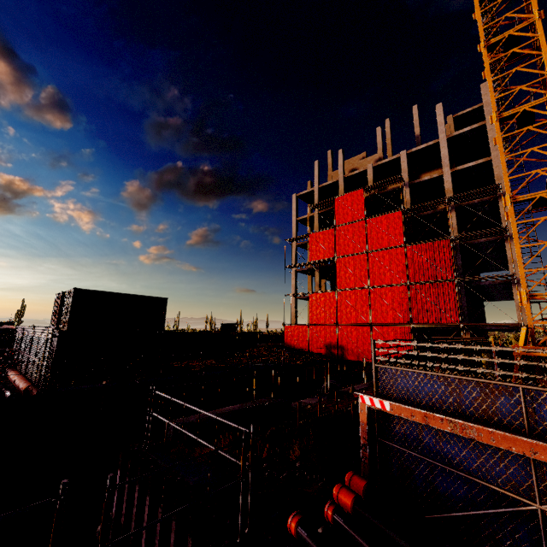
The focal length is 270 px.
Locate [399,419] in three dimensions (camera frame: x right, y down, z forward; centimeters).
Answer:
(193, 224, 420)

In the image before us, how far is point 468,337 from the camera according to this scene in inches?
977

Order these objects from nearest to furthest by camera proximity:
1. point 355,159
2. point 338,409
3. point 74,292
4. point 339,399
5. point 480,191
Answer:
point 338,409, point 339,399, point 74,292, point 480,191, point 355,159

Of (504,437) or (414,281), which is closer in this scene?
(504,437)

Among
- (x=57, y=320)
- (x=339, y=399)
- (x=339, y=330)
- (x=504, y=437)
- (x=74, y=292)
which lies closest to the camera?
(x=504, y=437)

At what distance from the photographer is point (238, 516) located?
4293 mm

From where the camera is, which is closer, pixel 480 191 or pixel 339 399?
pixel 339 399

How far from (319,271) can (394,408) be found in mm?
33536

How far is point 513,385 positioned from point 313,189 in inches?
1575

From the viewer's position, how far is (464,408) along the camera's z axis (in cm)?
343

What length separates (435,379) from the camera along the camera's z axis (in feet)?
12.5

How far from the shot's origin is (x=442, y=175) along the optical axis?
95.7 feet

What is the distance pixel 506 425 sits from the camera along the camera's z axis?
3.07m

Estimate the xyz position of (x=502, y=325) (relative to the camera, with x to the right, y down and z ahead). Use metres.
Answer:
(18.37, 4.14, 21.89)

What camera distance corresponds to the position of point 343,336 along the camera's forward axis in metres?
30.9

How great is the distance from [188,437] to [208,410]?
39.1 feet

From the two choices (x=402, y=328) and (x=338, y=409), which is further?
(x=402, y=328)

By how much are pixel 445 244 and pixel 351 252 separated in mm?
9338

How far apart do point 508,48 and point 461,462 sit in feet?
78.2

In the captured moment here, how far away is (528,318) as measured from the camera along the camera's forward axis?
1298 cm

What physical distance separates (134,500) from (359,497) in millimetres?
4686

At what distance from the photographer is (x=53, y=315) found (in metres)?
20.0

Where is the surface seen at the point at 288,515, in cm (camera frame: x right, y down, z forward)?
(24, 385, 434)
